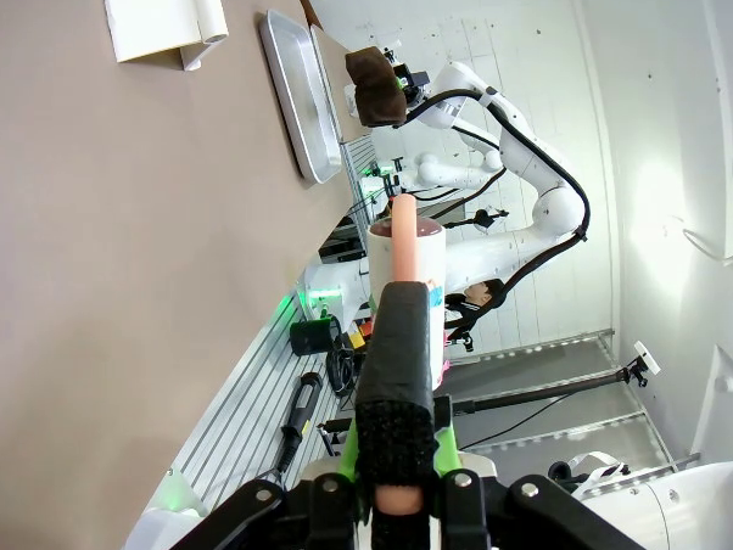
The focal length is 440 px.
1. Pick the nearer of the stick at 396,354 and the point at 711,435.
The stick at 396,354, by the look of it.
2. Could you estimate how far the point at 604,341 is from the camera, in metres?
4.18 m or so.
3. Depth reading at the point at 167,364, in metres?
I'd say 0.35 m.
4. which is nearer, the point at 661,50 or the point at 518,63
The point at 661,50 is the nearer one.
5. From the camera, how far is the point at 717,323, in metres?
2.11 m from the camera.
